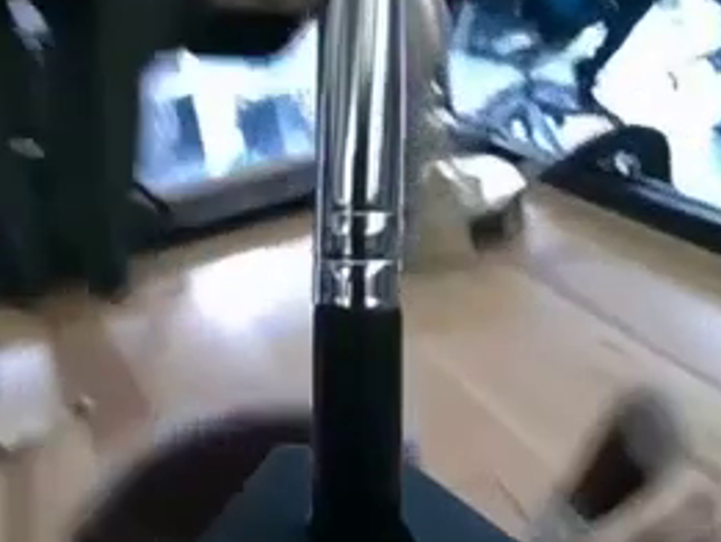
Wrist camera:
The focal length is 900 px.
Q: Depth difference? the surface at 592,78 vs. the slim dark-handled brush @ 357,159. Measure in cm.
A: about 357.9 centimetres
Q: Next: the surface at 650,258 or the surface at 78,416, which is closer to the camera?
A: the surface at 78,416
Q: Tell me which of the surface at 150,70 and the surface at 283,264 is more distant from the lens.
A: the surface at 283,264
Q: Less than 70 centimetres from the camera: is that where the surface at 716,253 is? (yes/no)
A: yes
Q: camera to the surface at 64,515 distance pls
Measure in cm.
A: about 37.5 centimetres
